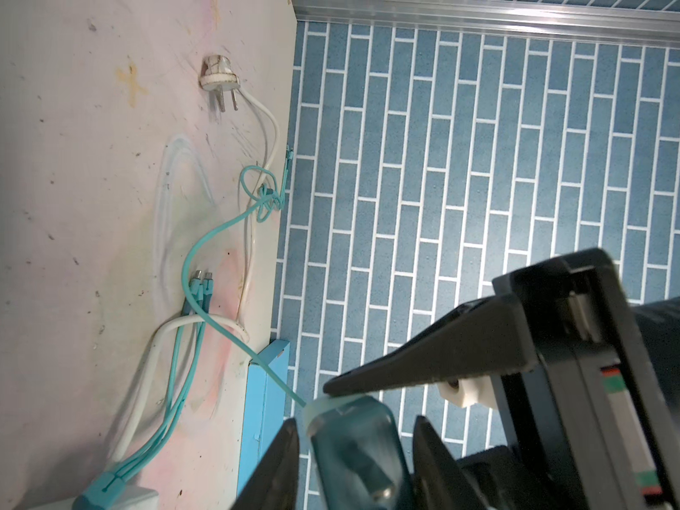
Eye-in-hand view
Could you estimate how far point (655, 30) is from the camera, in inches? A rough figure will do. Just the number.
19

Relative to point (483, 369), how far back does point (35, 80) sit, in inches? A rough figure will do. Just the number.
2

If I'm looking through this camera, how far away is point (128, 372), in inches? A rough figure will do. Just the number.
8

Between point (362, 311) and point (655, 30), how far is it, in inches? A rough figure will do. Just the number.
27

What distance separates point (627, 412) from the camera, in inches? A rough figure will do. Just the number.
3

What is the distance between the camera and point (362, 311), in inches? A rough figure will do. Just the number.
21

Camera-to-point (313, 344) range, in inches? A rough figure will do. Just the number.
21

